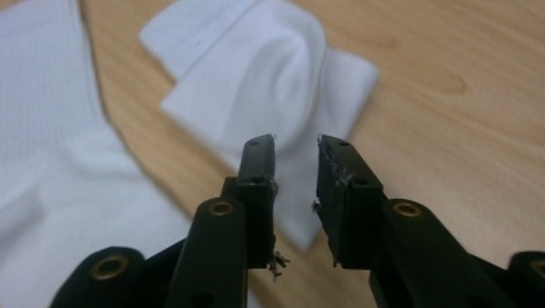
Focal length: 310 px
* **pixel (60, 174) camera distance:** 144 millimeters
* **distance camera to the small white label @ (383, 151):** no small white label in this image
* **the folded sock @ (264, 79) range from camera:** 141 millimeters
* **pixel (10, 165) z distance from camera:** 146 millimeters
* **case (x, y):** not in frame
